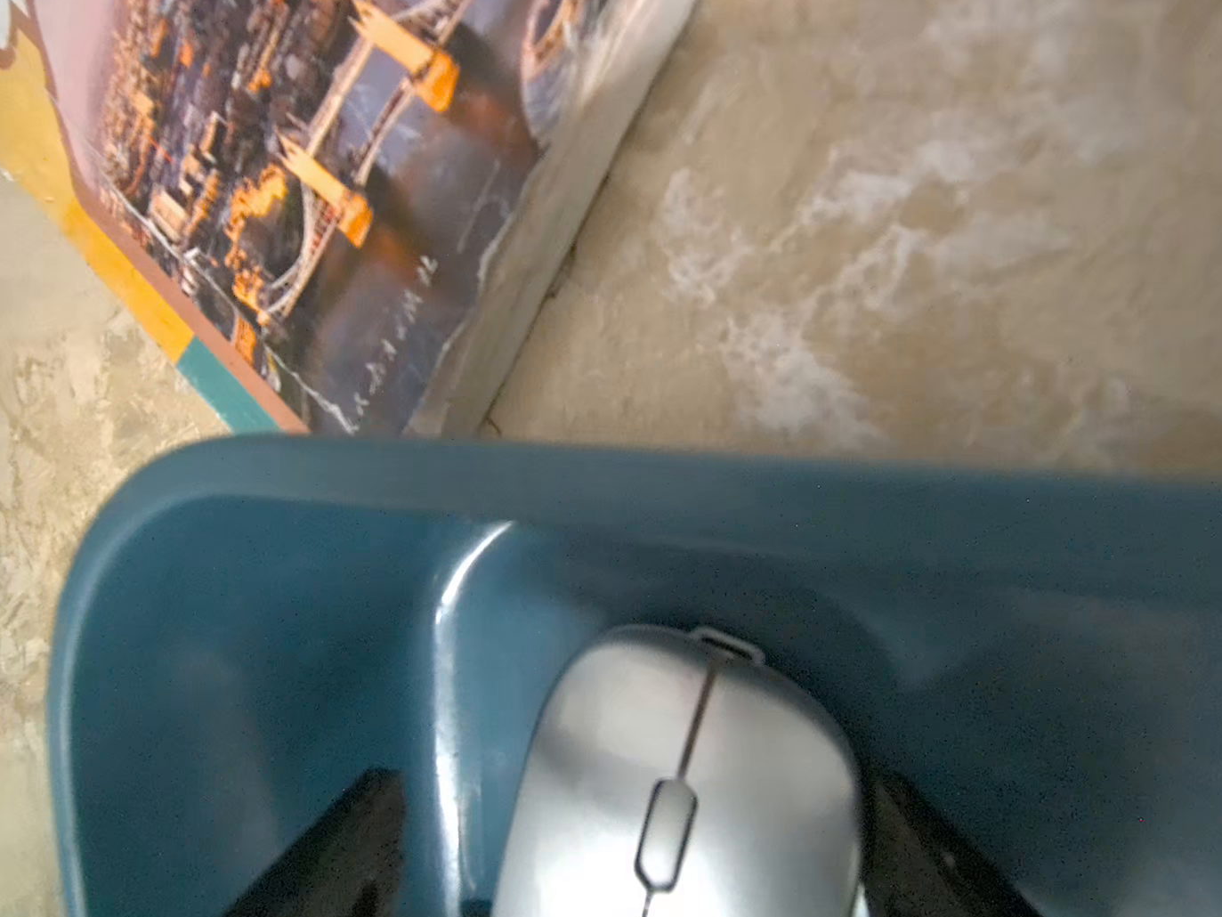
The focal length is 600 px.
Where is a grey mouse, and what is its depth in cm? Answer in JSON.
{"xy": [679, 872], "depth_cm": 9.2}
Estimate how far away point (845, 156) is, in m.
0.10
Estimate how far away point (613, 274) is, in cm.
11.4
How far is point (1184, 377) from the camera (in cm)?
8.0
